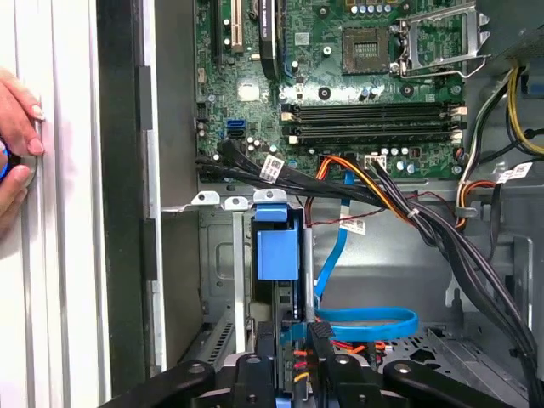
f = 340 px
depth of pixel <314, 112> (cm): 30.8
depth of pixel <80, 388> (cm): 35.5
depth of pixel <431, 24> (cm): 30.3
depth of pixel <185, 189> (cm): 27.0
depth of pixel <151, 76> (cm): 16.9
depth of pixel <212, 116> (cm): 31.7
